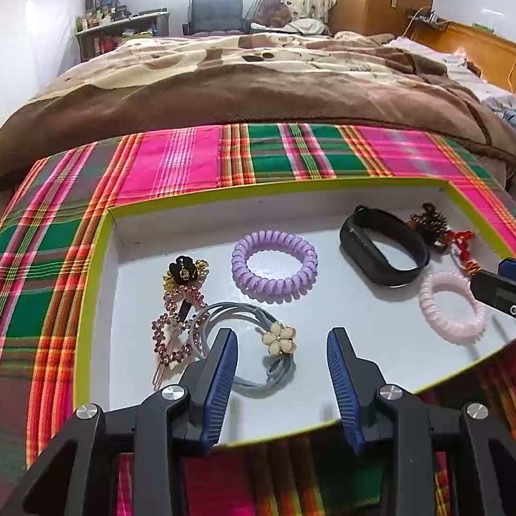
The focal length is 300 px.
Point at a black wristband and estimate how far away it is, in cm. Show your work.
Pixel: (356, 240)
Edges: (347, 217), (416, 276)
Size in the image = √((416 − 347)² + (276 − 217)²) = 91 px
True size ≈ 6.1 cm
Depth = focal length × true size / size in the image = 300 × 6.1 / 91 = 20.1 cm
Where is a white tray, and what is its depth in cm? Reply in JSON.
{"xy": [139, 238], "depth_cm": 18.9}
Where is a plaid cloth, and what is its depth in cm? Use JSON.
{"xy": [187, 160], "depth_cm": 27.4}
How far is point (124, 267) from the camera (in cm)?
18.0
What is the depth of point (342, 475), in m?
0.111
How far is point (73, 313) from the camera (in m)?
0.154
